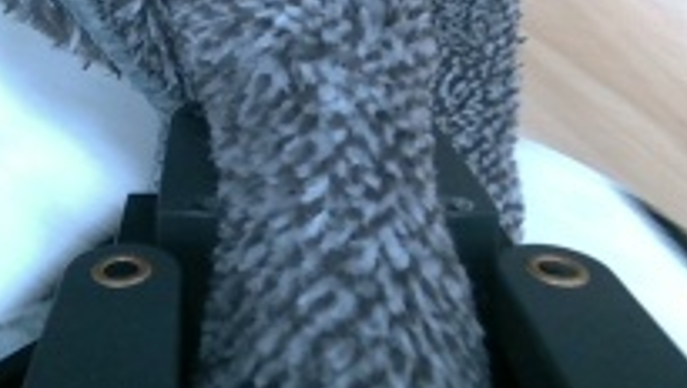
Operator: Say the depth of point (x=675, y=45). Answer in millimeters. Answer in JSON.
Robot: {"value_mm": 251}
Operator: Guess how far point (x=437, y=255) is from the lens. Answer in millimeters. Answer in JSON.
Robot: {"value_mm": 75}
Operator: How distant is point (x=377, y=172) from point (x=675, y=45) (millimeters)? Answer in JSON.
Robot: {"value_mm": 210}
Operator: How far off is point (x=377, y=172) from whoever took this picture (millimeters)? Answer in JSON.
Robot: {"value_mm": 75}
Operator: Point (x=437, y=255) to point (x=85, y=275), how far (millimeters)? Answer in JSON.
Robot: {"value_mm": 35}
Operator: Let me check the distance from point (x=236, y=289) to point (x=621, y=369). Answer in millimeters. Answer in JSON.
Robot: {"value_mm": 34}
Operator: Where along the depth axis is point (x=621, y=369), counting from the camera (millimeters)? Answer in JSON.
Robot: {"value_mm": 65}
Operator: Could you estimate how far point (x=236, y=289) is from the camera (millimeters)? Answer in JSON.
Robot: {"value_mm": 73}
